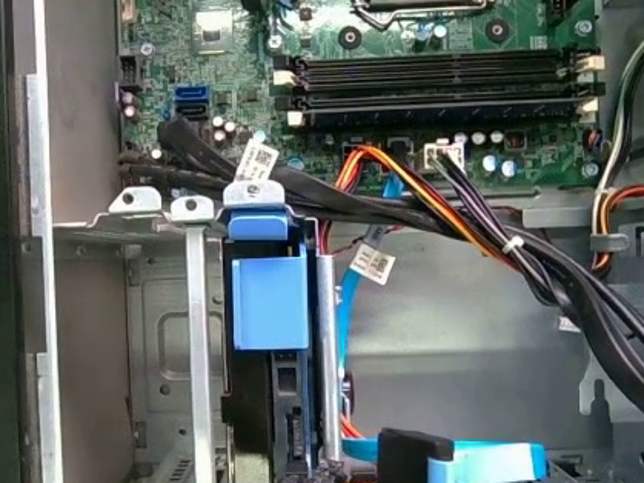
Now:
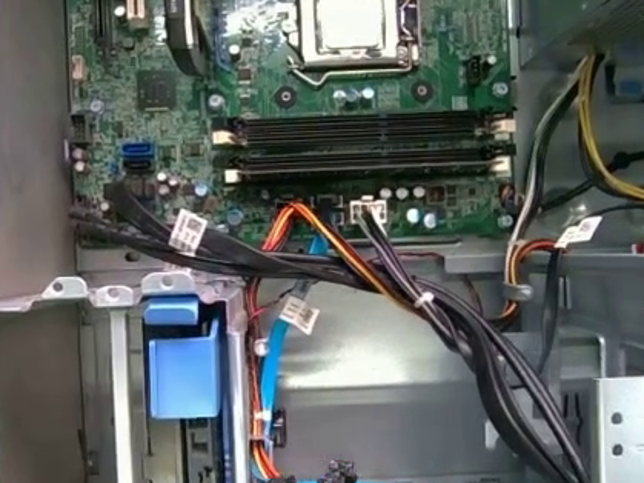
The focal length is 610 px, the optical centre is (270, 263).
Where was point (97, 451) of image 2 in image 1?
[144, 422]
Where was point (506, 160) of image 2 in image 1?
[594, 100]
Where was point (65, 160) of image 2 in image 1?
[114, 104]
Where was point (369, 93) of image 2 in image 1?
[441, 32]
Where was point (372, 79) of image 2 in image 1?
[443, 17]
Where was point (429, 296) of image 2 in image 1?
[519, 240]
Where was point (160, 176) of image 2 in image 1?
[216, 121]
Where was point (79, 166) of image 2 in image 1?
[129, 112]
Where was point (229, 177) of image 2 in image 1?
[292, 120]
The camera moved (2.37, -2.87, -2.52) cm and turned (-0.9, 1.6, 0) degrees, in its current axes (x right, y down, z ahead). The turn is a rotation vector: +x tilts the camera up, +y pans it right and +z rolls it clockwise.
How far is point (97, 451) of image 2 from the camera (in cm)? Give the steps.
Match in image 1: (144, 422)
Lens distortion: small
Without the rotation = (144, 422) rotated by (0.9, -1.6, 0) degrees = (127, 413)
Disparity in y = 413 − 451 = -38 px
Pixels from centre = 413 − 263 = 150 px
Depth = (focal length × move down − pixels from centre × move ahead) / disparity = (610 × (-2.87) − 150 × (-2.52)) / (-38) = (-1750.7 − (-378)) / (-38) = -1372.7 / (-38) = 36.1 cm
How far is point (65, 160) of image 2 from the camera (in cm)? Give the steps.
Match in image 1: (114, 104)
Lens distortion: small
Without the rotation = (114, 104) rotated by (0.9, -1.6, 0) degrees = (95, 92)
Disparity in y = 92 − 160 = -68 px
Pixels from centre = 92 − 263 = -171 px
Depth = (focal length × move down − pixels from centre × move ahead) / disparity = (610 × (-2.87) − (-171) × (-2.52)) / (-68) = (-1750.7 − 430.92) / (-68) = -2181.62 / (-68) = 32.1 cm
